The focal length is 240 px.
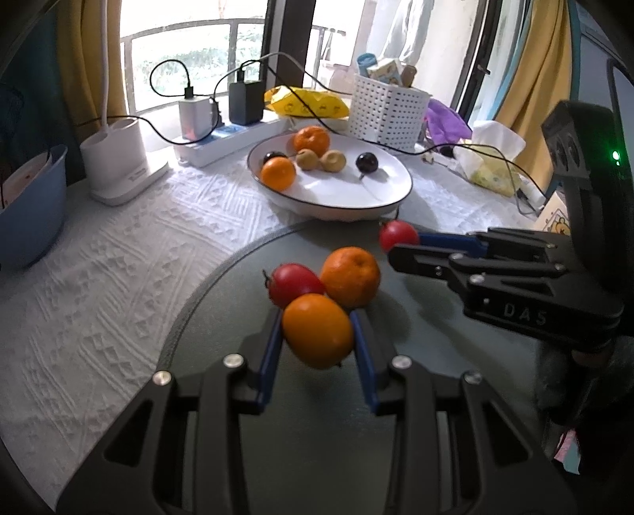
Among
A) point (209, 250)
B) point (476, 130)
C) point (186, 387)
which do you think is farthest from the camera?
point (476, 130)

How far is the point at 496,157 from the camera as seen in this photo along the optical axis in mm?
309

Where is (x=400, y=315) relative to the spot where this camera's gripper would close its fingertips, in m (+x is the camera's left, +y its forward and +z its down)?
(-0.061, 0.030, 0.007)

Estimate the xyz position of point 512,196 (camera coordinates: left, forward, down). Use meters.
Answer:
(-0.381, 0.342, -0.114)

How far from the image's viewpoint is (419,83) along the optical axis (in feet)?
4.366

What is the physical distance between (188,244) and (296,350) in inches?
5.34

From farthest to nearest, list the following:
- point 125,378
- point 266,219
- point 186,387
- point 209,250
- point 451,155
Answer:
point 451,155, point 266,219, point 209,250, point 125,378, point 186,387

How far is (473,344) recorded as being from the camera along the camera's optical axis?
148mm

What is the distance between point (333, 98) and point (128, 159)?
0.331 meters

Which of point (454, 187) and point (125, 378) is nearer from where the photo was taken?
point (125, 378)

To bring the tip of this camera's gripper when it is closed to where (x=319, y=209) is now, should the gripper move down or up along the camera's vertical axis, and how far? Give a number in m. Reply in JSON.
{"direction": "up", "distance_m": 0.071}

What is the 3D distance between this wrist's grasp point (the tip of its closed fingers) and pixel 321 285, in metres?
0.022

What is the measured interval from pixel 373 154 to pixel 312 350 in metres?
0.251

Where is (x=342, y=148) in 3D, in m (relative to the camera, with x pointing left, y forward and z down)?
(-0.037, 0.305, -0.145)

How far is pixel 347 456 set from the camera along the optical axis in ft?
0.315

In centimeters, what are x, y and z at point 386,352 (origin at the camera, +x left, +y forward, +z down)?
(-2.7, 8.4, 3.7)

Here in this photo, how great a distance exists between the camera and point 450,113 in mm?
405

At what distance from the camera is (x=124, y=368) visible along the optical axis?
4.15 inches

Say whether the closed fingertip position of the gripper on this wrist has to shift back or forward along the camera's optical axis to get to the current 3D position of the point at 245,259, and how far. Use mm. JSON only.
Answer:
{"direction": "forward", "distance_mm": 48}

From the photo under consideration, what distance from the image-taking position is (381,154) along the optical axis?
0.937 feet

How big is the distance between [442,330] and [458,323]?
1.8 centimetres

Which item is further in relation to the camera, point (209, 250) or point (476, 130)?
point (476, 130)

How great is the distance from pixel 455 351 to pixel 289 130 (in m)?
0.392

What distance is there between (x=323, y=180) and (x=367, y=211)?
0.284 feet

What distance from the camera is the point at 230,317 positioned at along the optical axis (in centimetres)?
14.5

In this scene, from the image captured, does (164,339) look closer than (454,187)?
Yes

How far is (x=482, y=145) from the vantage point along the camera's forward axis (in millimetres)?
319
